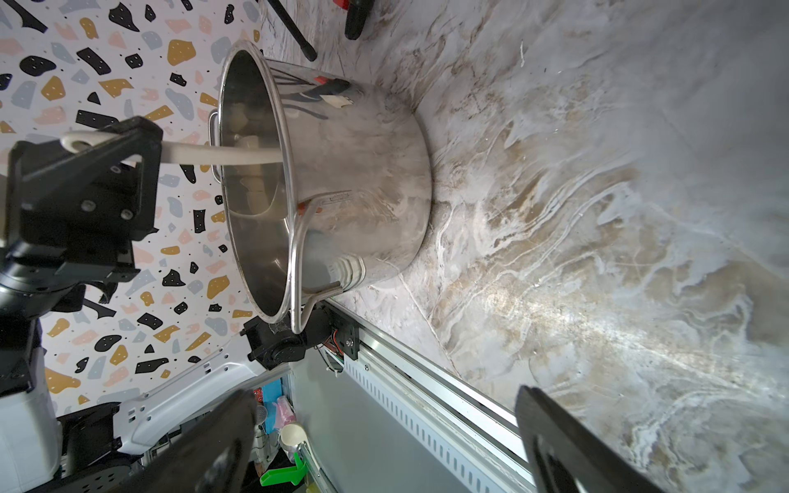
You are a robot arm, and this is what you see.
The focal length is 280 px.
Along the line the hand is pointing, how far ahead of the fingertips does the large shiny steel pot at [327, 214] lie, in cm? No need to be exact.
14
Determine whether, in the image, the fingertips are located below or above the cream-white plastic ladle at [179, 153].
below
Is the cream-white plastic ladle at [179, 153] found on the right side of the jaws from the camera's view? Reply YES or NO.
NO
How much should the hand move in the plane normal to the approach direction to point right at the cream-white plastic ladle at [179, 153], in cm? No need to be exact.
left 16, up 5
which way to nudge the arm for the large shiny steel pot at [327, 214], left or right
left
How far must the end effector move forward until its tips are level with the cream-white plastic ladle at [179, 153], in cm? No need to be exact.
15
